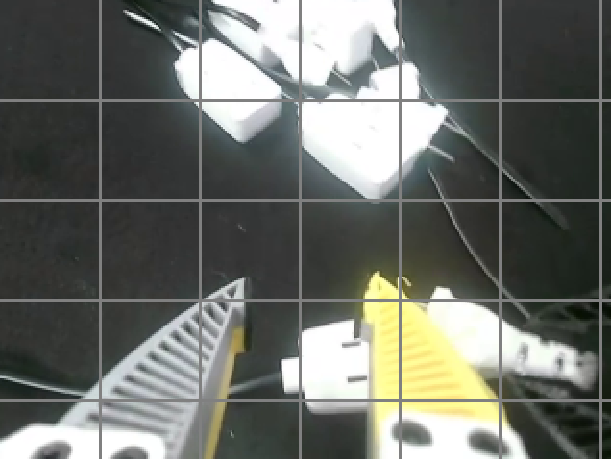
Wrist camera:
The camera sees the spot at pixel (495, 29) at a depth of 265 mm.
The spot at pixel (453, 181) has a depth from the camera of 213 mm.
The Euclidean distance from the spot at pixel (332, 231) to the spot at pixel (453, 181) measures 64 mm.
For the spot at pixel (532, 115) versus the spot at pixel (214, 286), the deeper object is the spot at pixel (532, 115).
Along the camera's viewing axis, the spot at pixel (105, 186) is 201 mm out.
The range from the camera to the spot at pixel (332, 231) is 197 mm.
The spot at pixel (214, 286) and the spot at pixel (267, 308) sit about 23 mm from each other.
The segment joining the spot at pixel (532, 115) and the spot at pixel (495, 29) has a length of 66 mm.
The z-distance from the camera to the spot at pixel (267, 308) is 180 mm.
